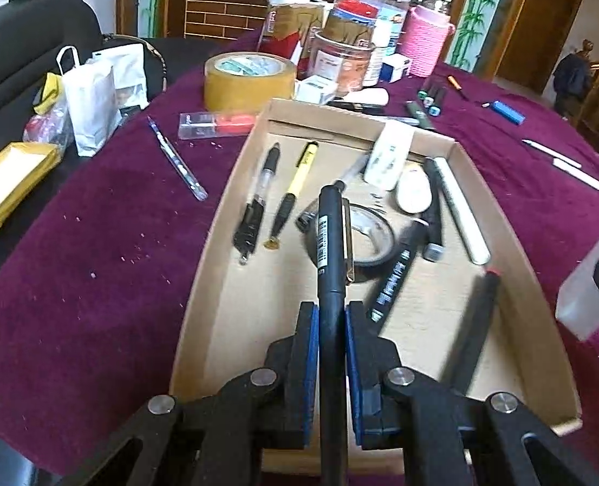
nearer item, the adapter at x=588, y=298 vs the pink cup at x=424, y=41:
the adapter
the black pen at x=331, y=249 depth from viewpoint:
13 centimeters
depth of the black tape roll at x=366, y=238:
24 centimeters
estimated depth of the tan tape roll at x=250, y=81:
32 centimeters
more remote of the point at x=274, y=191 and the point at x=516, y=50:
the point at x=516, y=50
nearest pick (the point at x=541, y=113, the point at x=570, y=272):
the point at x=570, y=272
the point at x=361, y=242 range from camera:
24 centimeters
camera depth of the point at x=562, y=462:
4 centimeters
